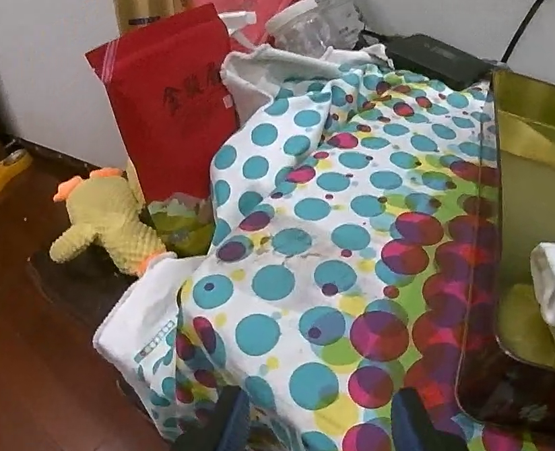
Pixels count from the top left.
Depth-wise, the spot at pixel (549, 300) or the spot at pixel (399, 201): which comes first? spot at pixel (549, 300)
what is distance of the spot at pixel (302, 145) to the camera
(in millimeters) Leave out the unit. 352
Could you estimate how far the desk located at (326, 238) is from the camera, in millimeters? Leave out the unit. 260
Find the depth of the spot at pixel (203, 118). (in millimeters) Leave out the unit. 393
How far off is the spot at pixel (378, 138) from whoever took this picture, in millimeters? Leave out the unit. 350
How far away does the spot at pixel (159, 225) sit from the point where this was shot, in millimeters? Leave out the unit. 421
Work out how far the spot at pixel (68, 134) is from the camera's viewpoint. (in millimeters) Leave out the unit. 1334
